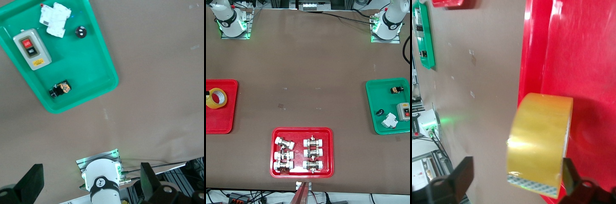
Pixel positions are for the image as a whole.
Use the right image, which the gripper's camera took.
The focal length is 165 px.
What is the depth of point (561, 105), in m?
0.178
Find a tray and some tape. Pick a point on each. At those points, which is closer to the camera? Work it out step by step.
Tray: at (605, 64), depth ≈ 18.3 cm
Tape: at (540, 140), depth ≈ 15.9 cm
Depths: 15.9 < 18.3
Closer: tape
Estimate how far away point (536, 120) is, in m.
0.168
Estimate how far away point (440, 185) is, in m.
0.105
